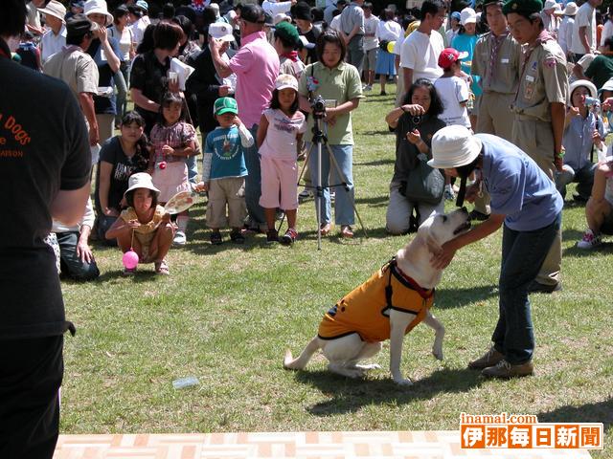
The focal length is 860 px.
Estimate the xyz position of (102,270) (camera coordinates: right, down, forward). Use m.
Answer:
(-1.86, 0.37, 7.89)

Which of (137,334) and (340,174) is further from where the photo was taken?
(340,174)

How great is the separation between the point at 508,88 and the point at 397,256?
12.8 ft

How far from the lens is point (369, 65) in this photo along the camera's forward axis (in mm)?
20516

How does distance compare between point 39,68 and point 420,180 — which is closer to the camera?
point 420,180

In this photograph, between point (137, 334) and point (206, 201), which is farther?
point (206, 201)

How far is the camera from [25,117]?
2686mm

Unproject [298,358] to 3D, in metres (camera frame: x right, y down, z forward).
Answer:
(-0.05, 0.81, 5.41)

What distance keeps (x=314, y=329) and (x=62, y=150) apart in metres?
3.65

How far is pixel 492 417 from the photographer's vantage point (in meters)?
4.67

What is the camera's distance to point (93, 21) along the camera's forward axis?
33.5ft

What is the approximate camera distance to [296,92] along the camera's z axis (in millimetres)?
8508

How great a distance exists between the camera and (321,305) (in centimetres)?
676

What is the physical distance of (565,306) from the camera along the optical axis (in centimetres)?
654

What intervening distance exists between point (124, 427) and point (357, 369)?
150 cm

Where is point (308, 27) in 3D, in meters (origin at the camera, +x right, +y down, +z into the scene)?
(0.04, -3.65, 15.54)

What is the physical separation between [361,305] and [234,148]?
3.81 m

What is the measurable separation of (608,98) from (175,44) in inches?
195

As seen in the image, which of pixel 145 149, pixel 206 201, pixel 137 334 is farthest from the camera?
pixel 206 201

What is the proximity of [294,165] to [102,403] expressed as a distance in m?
4.15

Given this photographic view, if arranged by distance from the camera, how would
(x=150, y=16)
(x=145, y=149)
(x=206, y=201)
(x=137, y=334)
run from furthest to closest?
(x=150, y=16), (x=206, y=201), (x=145, y=149), (x=137, y=334)

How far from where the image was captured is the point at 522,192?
191 inches

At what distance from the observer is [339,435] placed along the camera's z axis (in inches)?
175
